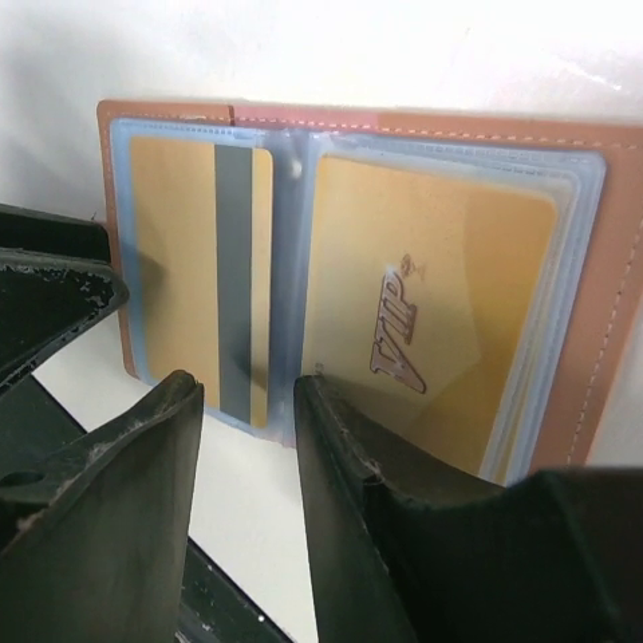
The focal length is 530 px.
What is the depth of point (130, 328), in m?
0.201
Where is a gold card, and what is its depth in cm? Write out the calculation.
Pixel: (427, 260)
Opposite edges: (308, 273), (519, 338)
Apparent span = sqrt((519 - 308)^2 + (338 - 273)^2) = 221 px
True span ≈ 5.4 cm
Distance = focal length * true span / apparent span = 530 * 5.4 / 221 = 13.0 cm
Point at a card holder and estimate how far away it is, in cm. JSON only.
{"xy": [576, 177], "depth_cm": 9.9}
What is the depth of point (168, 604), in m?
0.102
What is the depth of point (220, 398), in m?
0.182
